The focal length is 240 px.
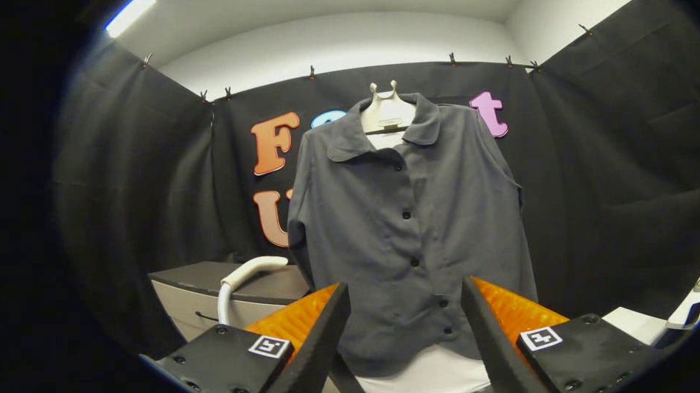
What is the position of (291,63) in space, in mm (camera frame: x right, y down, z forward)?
(-464, -1010, 1350)

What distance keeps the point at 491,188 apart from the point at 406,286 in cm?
27.2

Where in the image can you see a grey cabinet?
[210,294]

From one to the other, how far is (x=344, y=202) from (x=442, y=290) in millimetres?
265

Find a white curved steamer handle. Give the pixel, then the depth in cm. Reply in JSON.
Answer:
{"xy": [250, 267], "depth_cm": 62.2}

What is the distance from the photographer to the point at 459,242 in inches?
15.59

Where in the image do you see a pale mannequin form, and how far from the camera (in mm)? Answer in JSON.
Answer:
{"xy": [387, 110], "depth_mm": 506}

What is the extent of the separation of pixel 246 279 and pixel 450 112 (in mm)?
712

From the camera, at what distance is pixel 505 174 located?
0.39 m

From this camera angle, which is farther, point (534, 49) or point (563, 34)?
point (534, 49)

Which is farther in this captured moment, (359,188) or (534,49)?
(534,49)

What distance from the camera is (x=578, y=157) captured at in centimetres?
74.5

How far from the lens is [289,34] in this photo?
140.9cm

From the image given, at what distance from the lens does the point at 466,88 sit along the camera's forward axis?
1.09 meters

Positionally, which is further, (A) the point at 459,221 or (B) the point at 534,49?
(B) the point at 534,49

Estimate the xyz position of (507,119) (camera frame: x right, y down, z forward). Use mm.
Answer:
(847, -487, 1029)

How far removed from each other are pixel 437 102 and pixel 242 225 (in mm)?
1347

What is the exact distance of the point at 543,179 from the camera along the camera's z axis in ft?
3.00

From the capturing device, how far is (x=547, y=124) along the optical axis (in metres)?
0.90

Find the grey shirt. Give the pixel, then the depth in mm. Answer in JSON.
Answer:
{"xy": [409, 228], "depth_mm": 413}

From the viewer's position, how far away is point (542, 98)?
0.92m
